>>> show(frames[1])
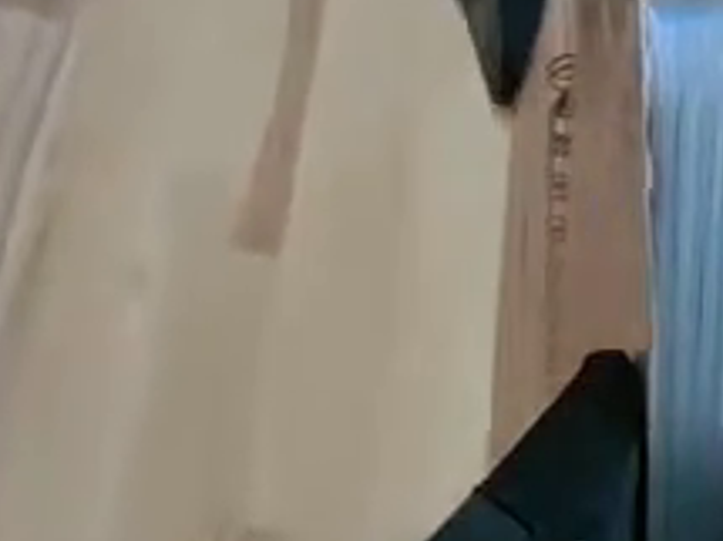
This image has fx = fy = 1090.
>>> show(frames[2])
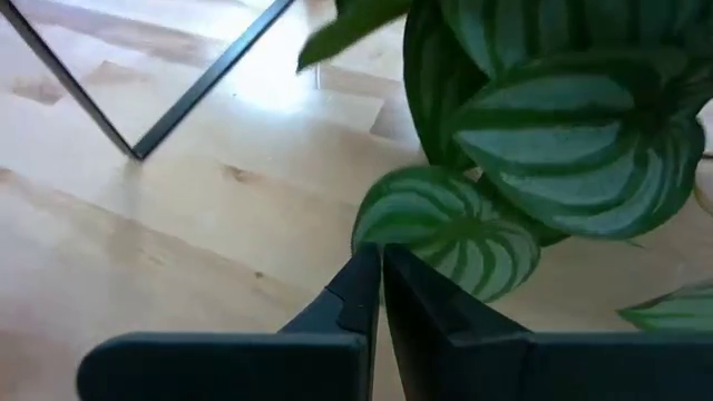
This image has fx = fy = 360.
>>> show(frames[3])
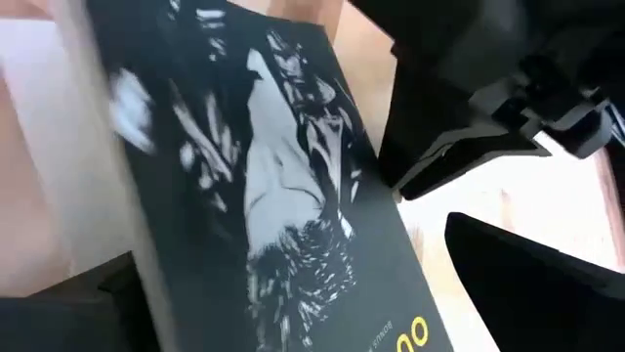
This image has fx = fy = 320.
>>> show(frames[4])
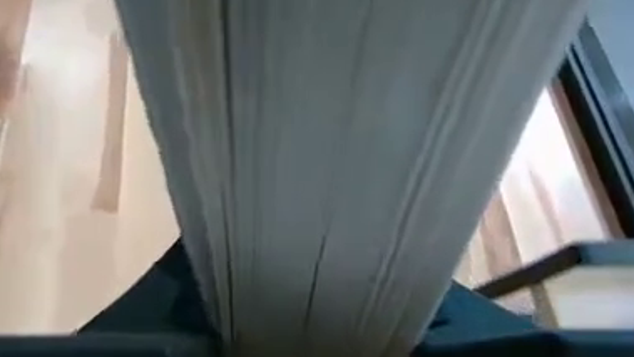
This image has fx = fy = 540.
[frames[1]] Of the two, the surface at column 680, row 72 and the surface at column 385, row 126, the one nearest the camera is the surface at column 680, row 72.
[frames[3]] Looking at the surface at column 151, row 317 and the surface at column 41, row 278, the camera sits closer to the surface at column 151, row 317.
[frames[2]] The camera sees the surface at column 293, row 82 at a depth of 8.8 inches.
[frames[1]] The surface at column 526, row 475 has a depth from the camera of 3.0 inches.
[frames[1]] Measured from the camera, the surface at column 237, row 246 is 17.6 inches away.
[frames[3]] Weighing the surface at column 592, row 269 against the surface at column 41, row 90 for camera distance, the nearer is the surface at column 592, row 269.
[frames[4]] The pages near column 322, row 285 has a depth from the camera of 2.5 inches.
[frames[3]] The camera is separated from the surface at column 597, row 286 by 2.4 inches.
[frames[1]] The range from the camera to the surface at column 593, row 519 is 2.8 inches.
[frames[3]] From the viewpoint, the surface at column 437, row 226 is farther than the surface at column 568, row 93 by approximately 3.4 inches.
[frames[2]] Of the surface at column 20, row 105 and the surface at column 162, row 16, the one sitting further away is the surface at column 162, row 16.
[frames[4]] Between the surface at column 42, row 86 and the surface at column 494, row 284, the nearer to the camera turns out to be the surface at column 494, row 284.
